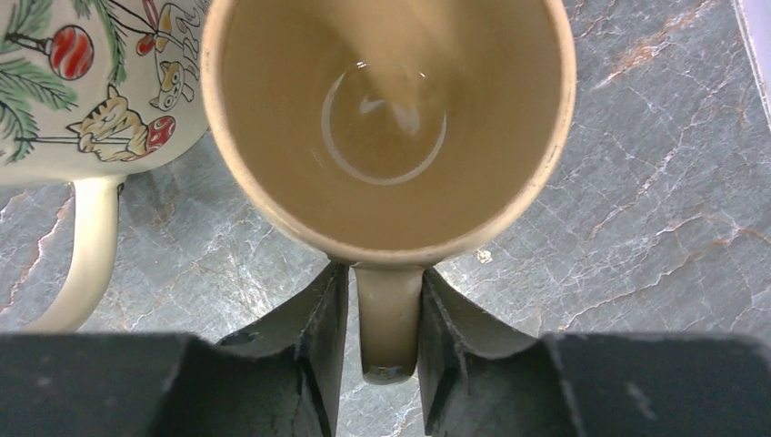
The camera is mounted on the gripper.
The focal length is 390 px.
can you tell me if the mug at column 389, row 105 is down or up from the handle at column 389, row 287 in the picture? Up.
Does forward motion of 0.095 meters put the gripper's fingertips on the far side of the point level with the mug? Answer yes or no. Yes.
